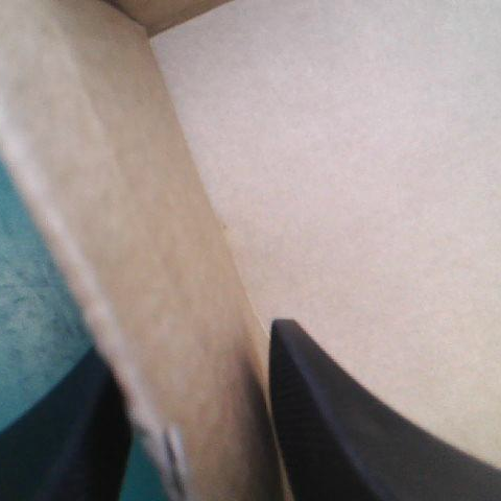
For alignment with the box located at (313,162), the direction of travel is right.
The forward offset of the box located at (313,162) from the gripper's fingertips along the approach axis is 2.3 in.
